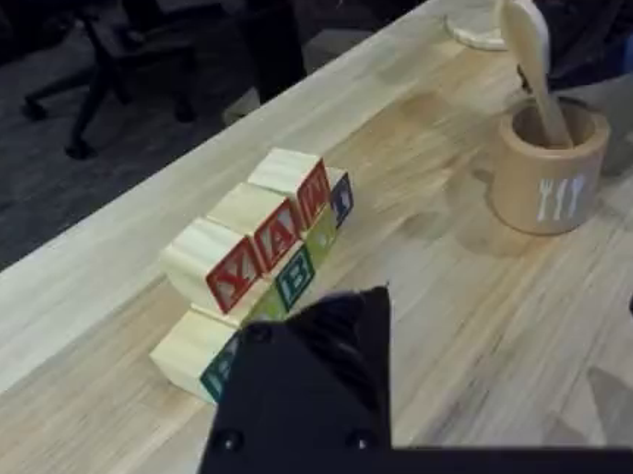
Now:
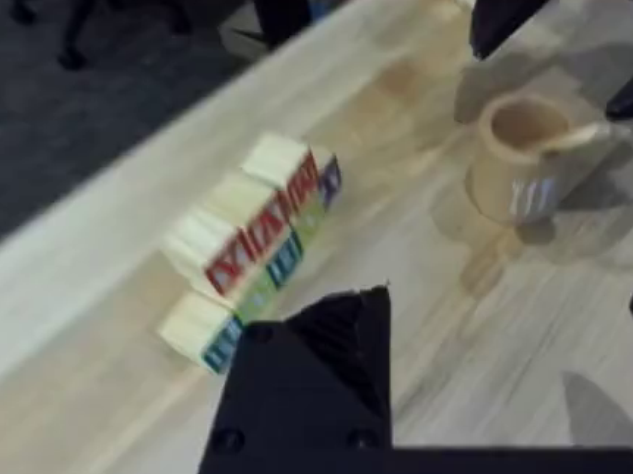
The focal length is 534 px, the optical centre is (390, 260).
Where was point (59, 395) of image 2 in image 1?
[36, 438]
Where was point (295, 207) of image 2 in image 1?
[307, 220]
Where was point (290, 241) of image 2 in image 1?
[300, 256]
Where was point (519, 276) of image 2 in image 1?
[554, 285]
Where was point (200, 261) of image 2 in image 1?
[201, 270]
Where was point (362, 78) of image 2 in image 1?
[369, 108]
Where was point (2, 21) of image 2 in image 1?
[14, 118]
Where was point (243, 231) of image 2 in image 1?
[249, 238]
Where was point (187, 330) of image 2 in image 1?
[184, 351]
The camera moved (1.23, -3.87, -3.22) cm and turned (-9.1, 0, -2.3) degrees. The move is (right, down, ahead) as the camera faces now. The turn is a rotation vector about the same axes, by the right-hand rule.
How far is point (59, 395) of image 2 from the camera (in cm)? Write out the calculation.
In image 1: (36, 438)
Lens distortion: small
Without the rotation = (36, 438) rotated by (9.1, 0, 2.3) degrees = (44, 334)
Parallax in y = 334 - 395 = -61 px
Pixels from centre = 334 - 260 = 74 px
Depth = (focal length × move down - pixels from centre × move ahead) / parallax = (534 × (-3.87) - 74 × (-3.22)) / (-61) = (-2066.58 - (-238.28)) / (-61) = -1828.3 / (-61) = 30.0 cm
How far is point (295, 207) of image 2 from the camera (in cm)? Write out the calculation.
In image 1: (307, 220)
Lens distortion: small
Without the rotation = (307, 220) rotated by (9.1, 0, 2.3) degrees = (308, 130)
Parallax in y = 130 - 207 = -77 px
Pixels from centre = 130 - 260 = -130 px
Depth = (focal length × move down - pixels from centre × move ahead) / parallax = (534 × (-3.87) - (-130) × (-3.22)) / (-77) = (-2066.58 - 418.6) / (-77) = -2485.18 / (-77) = 32.3 cm
